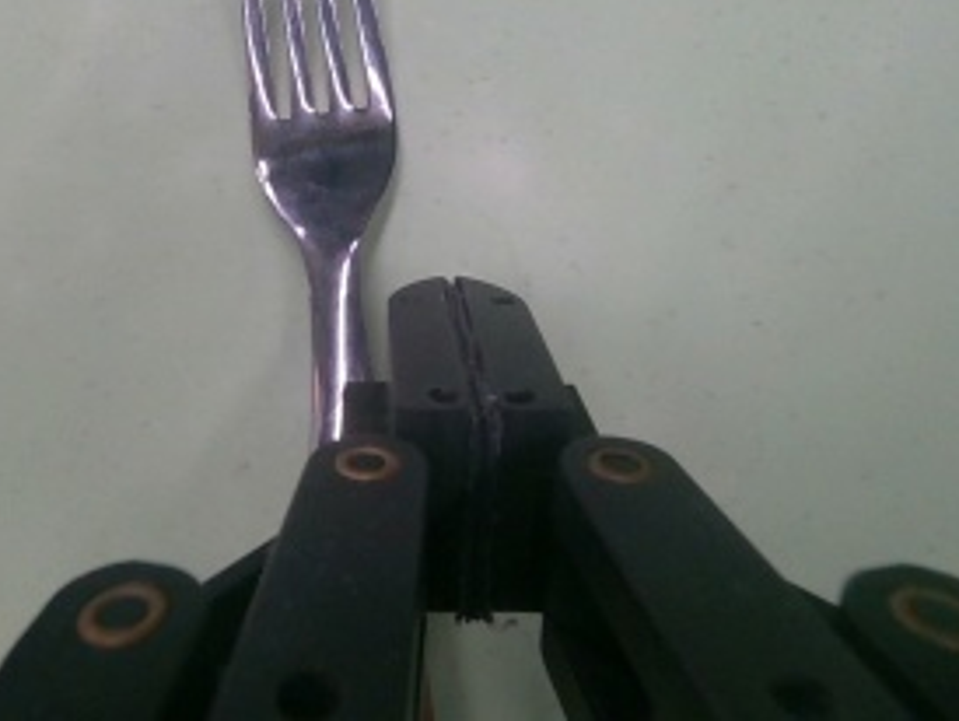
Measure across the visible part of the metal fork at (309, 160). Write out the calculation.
True size ≈ 2.3 cm
Edges: (258, 164), (394, 154)
Size in pixels = √((394 - 258)² + (164 - 154)²) = 136 px
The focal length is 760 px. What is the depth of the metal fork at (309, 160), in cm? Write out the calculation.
Depth = focal length · true size / size in pixels = 760 · 2.3 / 136 = 12.9 cm
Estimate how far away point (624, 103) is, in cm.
12.5
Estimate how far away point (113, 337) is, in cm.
12.2
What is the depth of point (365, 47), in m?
0.132
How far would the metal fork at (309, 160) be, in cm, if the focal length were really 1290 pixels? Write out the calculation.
Depth = focal length · true size / size in pixels = 1290 · 2.3 / 136 = 21.8 cm
